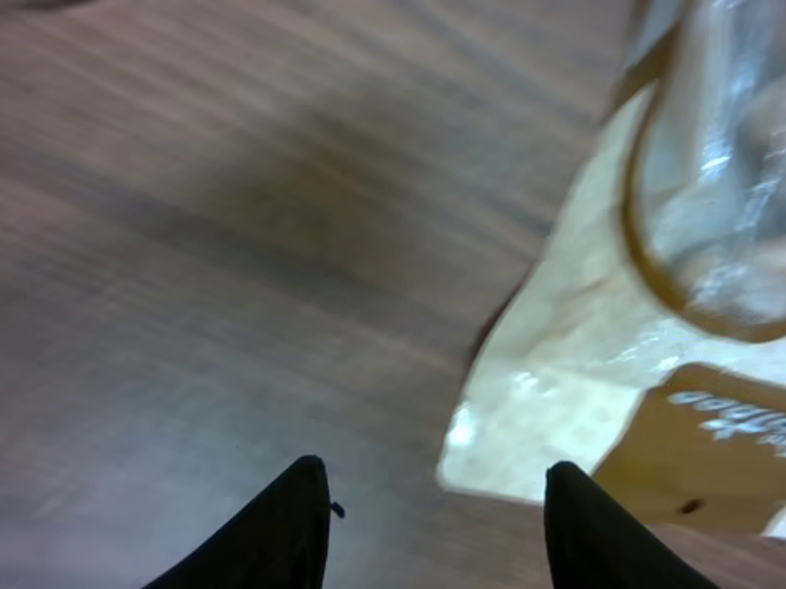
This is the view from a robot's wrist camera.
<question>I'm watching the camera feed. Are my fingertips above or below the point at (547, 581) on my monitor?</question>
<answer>above</answer>
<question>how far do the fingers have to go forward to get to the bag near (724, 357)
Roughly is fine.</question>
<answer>63 mm</answer>
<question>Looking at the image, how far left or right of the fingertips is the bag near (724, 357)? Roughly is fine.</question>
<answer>right by 84 mm</answer>
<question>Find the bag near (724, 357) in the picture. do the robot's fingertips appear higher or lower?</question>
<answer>lower</answer>
